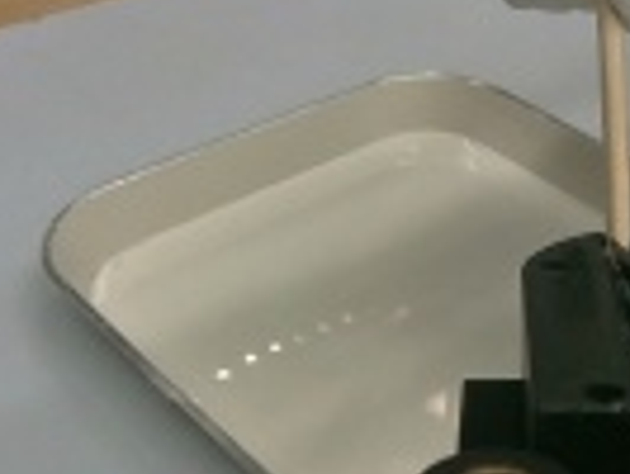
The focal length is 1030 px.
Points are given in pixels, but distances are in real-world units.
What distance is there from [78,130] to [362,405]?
15.6 centimetres

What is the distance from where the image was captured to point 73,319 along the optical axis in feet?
0.914

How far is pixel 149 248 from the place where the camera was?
29.8 centimetres

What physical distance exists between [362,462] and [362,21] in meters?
0.229

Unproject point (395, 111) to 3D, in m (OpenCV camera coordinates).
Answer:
(0.027, -0.041, 0.338)

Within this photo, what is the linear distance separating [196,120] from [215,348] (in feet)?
0.379

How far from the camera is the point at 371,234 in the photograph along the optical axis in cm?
29.9

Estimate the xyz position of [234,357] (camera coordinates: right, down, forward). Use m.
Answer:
(-0.019, 0.030, 0.262)

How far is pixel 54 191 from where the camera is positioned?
0.327 meters

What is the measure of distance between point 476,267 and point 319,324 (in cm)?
4.8

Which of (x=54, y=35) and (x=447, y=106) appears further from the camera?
(x=54, y=35)

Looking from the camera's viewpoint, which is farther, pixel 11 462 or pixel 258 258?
pixel 258 258

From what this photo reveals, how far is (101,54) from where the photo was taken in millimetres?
396

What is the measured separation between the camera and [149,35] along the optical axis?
1.336 ft

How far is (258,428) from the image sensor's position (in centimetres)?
24.2

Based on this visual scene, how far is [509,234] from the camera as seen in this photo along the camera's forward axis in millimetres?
296

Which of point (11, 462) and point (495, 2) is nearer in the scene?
point (11, 462)
